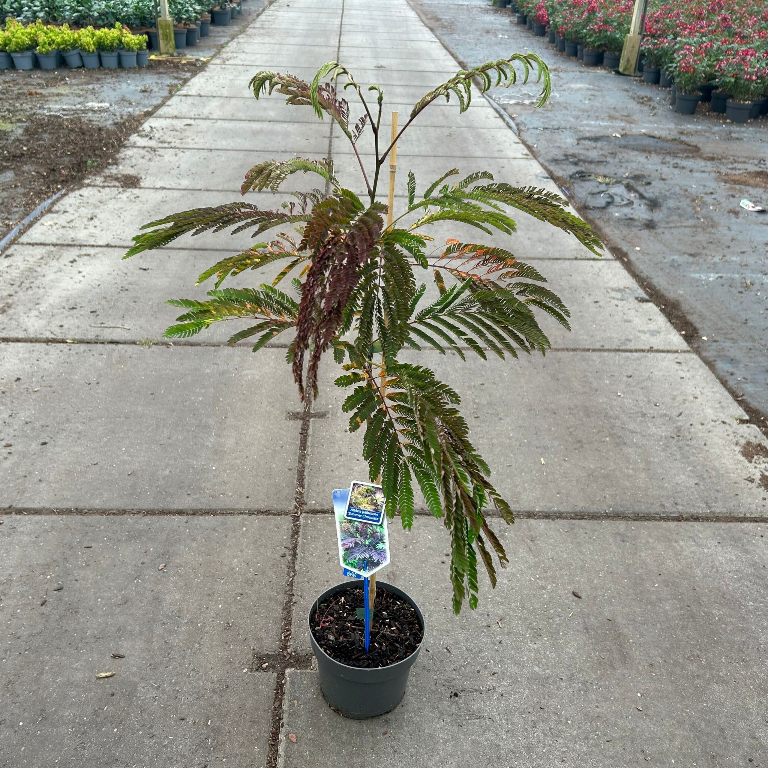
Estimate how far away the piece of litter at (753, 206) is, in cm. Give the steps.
Endpoints: (741, 199), (764, 211)
True span ≈ 29.7 cm
Span in pixels = √((764 - 741)² + (211 - 199)²) = 26 px
Focal length ≈ 700 px
Distance = focal length · true span / span in pixels = 700 · 29.7 / 26 = 799.6 cm
